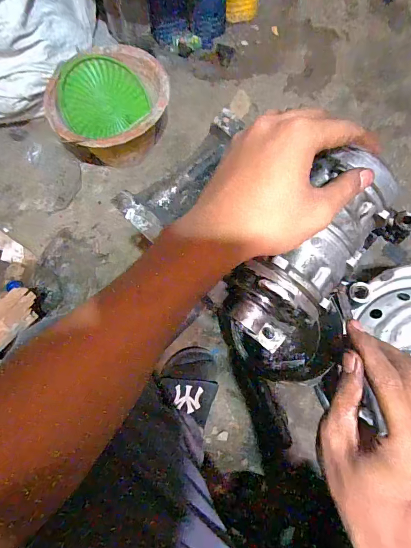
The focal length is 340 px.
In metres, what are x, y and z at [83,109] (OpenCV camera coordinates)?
(-0.267, -0.360, 0.745)

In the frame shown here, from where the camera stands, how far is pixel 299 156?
21.3 centimetres

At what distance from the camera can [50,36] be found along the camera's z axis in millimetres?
719

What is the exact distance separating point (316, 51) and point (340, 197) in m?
0.959

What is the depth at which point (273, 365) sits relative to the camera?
63.4cm

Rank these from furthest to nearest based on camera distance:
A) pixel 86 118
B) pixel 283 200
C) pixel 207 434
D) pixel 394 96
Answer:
pixel 394 96
pixel 86 118
pixel 207 434
pixel 283 200

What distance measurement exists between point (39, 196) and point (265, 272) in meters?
0.739

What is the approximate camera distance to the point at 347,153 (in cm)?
26.1

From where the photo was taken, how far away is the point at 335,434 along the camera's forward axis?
242 millimetres

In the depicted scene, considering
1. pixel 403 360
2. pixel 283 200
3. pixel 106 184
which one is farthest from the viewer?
pixel 106 184

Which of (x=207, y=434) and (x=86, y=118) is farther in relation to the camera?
(x=86, y=118)

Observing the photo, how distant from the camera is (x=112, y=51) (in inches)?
29.99

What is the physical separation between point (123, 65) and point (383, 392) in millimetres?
837

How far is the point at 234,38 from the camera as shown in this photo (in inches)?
38.46

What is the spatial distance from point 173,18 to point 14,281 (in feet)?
2.614

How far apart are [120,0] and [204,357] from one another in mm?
880

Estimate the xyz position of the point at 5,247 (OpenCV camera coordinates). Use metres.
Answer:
(-0.462, -0.061, 0.782)

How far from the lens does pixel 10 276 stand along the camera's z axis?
0.746m

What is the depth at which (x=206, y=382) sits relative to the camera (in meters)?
0.661

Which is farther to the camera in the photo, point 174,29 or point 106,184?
point 174,29

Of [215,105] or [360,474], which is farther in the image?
[215,105]

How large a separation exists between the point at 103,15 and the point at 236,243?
3.007 feet

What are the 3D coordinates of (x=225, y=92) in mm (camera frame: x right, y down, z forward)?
(54, -500, 937)
